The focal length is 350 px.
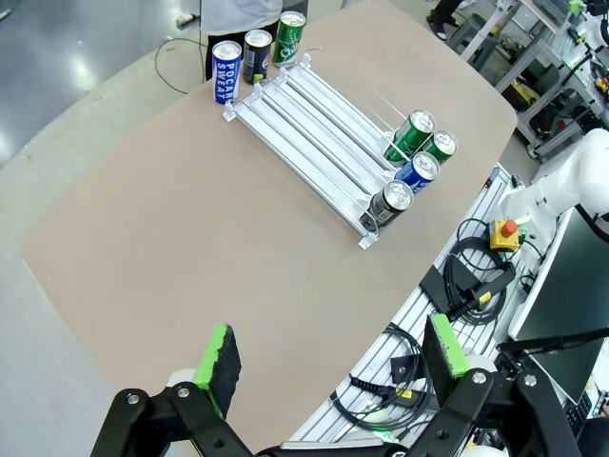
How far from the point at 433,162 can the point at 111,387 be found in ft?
4.664

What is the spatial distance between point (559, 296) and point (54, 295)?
1.223m

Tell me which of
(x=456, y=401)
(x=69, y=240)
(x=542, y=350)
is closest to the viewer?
(x=456, y=401)

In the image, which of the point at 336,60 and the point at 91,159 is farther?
the point at 91,159

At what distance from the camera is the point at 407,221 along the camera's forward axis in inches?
26.18

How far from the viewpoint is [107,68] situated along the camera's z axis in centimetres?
161.6

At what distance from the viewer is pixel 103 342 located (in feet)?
1.592

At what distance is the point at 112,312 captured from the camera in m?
0.503

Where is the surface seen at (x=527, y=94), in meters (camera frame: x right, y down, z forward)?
(1.693, -1.046, 2.078)

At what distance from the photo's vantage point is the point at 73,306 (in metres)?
0.489

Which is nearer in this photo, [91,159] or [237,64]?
[237,64]

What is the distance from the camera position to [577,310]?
80.4cm

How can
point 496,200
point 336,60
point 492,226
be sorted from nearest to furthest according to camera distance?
point 336,60
point 492,226
point 496,200

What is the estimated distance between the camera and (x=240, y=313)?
21.61 inches

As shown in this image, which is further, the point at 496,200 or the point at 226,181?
the point at 496,200

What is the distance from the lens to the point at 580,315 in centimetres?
80.3

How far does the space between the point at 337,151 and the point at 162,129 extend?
34.8 centimetres

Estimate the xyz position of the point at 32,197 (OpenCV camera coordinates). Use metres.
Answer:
(-1.334, -0.175, 1.321)

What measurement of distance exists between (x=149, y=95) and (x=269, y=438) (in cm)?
173.0

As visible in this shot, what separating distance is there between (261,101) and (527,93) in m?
2.412

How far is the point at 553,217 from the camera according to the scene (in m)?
0.769

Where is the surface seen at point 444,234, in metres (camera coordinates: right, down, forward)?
(0.292, 0.003, 0.675)

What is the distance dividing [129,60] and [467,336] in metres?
2.103
